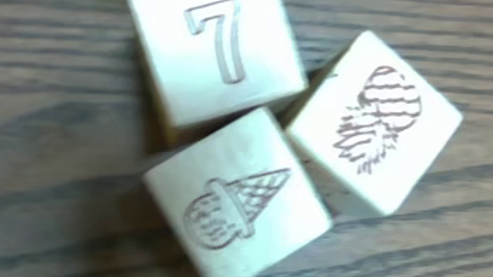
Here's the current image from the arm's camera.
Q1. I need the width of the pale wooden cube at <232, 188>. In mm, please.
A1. 29 mm.

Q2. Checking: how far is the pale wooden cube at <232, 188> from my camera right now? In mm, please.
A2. 95 mm.

